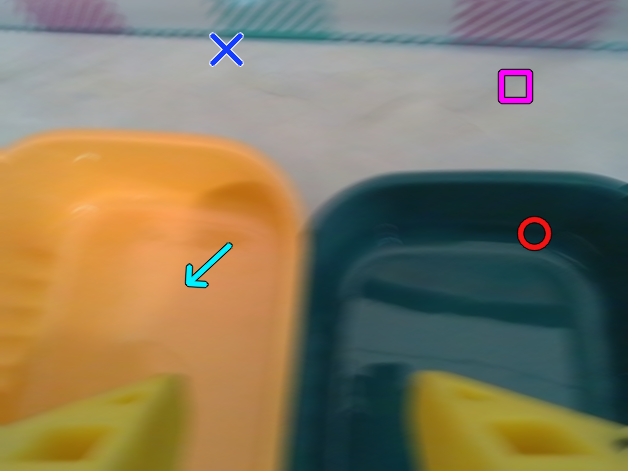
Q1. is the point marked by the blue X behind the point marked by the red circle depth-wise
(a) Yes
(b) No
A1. (a)

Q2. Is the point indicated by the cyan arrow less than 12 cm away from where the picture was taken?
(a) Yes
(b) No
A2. (b)

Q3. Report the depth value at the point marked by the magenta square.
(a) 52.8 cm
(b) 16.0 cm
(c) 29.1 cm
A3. (c)

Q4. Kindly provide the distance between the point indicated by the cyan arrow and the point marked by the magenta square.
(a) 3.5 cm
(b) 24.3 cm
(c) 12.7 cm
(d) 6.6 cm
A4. (b)

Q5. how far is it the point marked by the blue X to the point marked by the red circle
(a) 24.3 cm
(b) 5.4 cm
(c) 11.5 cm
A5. (a)

